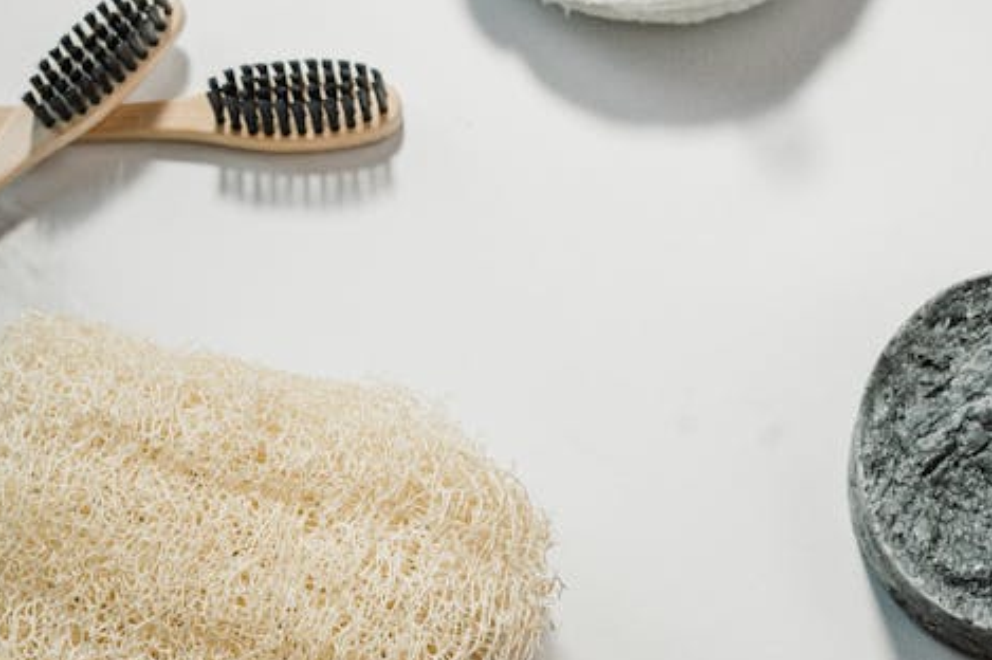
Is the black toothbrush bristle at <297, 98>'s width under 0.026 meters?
yes

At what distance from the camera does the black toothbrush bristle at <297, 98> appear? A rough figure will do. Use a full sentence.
From the lens, the black toothbrush bristle at <297, 98> is about 0.62 meters away.

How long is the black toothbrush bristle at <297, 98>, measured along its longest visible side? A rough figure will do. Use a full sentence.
The actual length of the black toothbrush bristle at <297, 98> is close to 0.03 meters.

